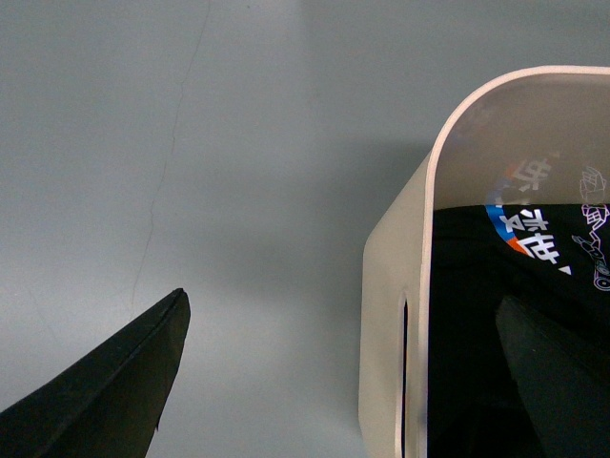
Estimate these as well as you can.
<question>closer to camera: pixel column 214, row 116 or the garment near column 495, row 286?</question>
<answer>the garment near column 495, row 286</answer>
<question>Depth of pixel column 232, row 144 from the viewer? (in m) Round it.</question>
<answer>0.37 m</answer>
<question>Distance of pixel column 295, row 41 from the lens? (in m) Round it.</question>
<answer>0.39 m</answer>
<question>How far into the scene is pixel column 451, row 52, counting from the camera? (in m) Round it.</question>
<answer>0.39 m</answer>
<question>Distance, the garment near column 495, row 286 to pixel column 466, row 16? (in m) Round it.</question>
<answer>0.29 m</answer>
<question>What depth does the camera see pixel column 367, row 100 at? (in m) Round it.</question>
<answer>0.38 m</answer>
